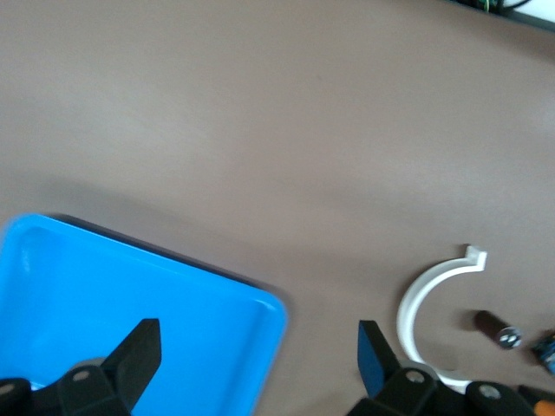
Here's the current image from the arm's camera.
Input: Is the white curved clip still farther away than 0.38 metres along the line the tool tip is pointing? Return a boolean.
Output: False
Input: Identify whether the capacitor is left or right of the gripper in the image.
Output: Right.
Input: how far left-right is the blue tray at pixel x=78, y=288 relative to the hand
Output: Left by 0.237 metres.
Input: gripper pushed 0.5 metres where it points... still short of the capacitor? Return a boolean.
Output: False
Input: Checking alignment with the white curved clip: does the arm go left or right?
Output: Right.
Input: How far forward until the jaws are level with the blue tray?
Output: 0.240 metres.
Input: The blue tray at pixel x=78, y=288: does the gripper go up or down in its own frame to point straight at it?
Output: Down.
